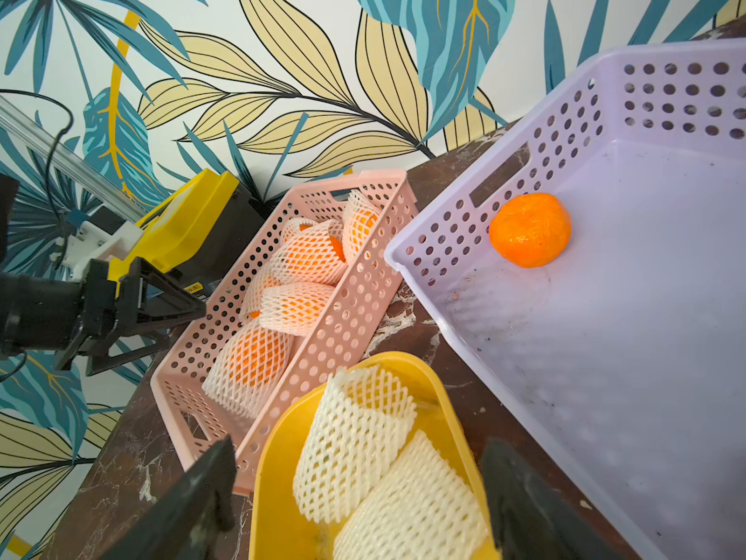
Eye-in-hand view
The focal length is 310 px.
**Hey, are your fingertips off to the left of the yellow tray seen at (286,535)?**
no

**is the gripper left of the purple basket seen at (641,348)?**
yes

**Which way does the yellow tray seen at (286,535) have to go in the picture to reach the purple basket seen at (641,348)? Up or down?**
up

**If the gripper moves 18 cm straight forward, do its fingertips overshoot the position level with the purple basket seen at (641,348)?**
yes

